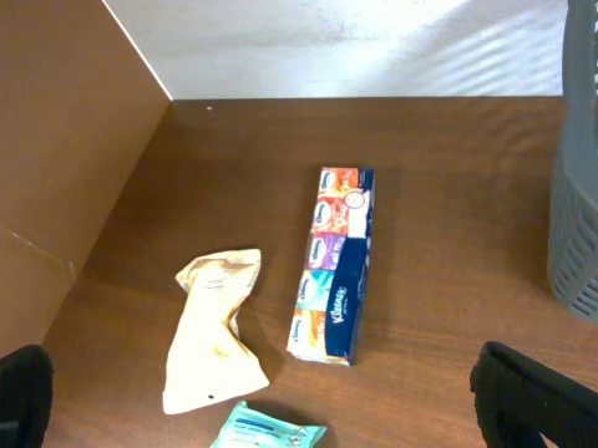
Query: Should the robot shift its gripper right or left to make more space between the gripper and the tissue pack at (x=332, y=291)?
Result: left
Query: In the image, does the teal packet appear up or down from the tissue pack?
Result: down
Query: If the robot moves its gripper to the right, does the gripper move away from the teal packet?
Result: yes
